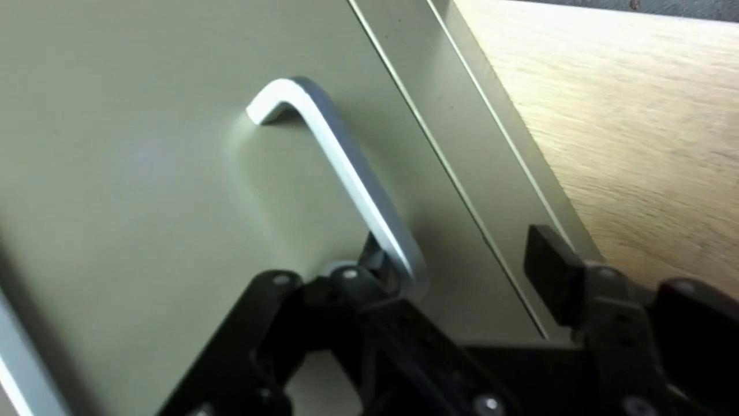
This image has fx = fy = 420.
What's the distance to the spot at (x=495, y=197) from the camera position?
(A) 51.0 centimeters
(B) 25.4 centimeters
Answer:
B
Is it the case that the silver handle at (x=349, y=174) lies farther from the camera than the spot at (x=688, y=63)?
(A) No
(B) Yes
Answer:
A
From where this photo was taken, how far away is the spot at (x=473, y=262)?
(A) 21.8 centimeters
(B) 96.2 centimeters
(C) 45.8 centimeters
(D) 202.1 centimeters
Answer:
A
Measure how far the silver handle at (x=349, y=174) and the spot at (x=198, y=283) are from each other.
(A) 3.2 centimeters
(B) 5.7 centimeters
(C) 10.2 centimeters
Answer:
B
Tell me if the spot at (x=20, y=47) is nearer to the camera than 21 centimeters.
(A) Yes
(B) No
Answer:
A
